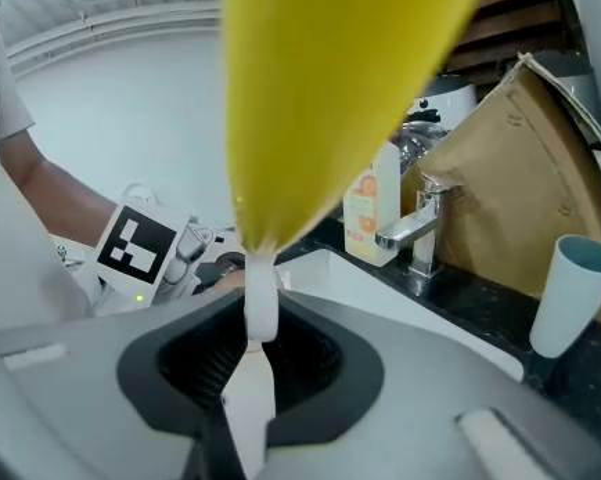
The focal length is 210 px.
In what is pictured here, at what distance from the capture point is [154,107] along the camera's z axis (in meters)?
1.456

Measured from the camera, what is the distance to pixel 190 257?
0.180 metres

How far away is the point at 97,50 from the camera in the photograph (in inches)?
35.14

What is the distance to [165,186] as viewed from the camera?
179.5 cm

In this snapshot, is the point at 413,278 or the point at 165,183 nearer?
the point at 413,278

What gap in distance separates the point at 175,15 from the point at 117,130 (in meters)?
1.292

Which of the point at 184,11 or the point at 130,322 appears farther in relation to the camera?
the point at 184,11

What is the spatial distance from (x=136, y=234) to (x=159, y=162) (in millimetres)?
2131

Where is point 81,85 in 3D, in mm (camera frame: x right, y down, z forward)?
(-2128, -1420, 968)

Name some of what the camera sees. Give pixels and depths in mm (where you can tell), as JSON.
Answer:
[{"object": "brown paper bag", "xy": [522, 154]}, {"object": "faucet", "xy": [432, 219], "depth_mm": 303}]

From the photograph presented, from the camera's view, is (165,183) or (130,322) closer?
(130,322)

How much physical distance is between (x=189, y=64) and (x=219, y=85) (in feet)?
1.329

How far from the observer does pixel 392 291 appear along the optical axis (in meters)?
0.368

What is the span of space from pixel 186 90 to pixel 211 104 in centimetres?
30.5

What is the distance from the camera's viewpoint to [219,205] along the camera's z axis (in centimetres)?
213.7

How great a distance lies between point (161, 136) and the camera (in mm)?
1598

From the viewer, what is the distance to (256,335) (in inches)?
3.64

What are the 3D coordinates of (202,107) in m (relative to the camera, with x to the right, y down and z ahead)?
(-0.974, -1.340, 1.687)
